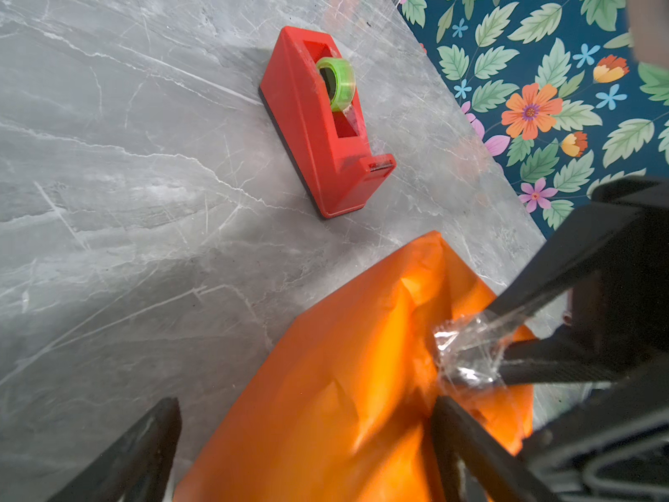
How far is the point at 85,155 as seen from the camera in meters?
0.178

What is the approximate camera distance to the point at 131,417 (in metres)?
0.145

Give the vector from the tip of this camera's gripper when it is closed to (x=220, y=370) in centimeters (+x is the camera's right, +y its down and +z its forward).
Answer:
(-6.6, 2.2, 8.1)

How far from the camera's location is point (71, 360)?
0.457ft

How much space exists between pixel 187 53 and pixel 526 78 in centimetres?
58.6

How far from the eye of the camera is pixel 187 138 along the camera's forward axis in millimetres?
223

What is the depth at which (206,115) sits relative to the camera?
24.2cm

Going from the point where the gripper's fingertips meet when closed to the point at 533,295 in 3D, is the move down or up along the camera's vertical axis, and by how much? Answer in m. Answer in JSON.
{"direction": "up", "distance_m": 0.036}

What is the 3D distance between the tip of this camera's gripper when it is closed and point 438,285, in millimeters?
65

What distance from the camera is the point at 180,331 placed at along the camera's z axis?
172 millimetres

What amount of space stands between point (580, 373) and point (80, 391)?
0.232 meters

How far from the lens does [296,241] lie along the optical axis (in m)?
0.243

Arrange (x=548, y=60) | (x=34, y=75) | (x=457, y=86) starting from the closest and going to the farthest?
(x=34, y=75) → (x=548, y=60) → (x=457, y=86)

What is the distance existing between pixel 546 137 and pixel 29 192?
0.736 metres

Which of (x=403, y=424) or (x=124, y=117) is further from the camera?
(x=124, y=117)

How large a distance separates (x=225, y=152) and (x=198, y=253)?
3.65 inches

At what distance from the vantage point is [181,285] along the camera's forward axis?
0.597ft

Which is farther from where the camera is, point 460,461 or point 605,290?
point 605,290

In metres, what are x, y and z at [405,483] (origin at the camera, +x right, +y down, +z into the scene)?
(0.019, 0.061, 0.080)

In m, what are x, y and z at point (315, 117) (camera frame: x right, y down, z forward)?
(-0.017, -0.107, 0.240)

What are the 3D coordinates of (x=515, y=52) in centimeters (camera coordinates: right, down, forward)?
(32.7, -34.0, 54.3)

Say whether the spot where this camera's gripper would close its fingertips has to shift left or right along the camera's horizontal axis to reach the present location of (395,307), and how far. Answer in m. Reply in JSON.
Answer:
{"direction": "right", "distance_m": 0.029}

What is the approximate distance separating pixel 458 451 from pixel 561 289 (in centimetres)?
6.5

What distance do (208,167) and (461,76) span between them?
1.926ft

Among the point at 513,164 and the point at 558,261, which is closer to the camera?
the point at 558,261

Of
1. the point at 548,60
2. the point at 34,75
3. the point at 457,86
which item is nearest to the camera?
the point at 34,75

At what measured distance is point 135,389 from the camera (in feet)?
0.492
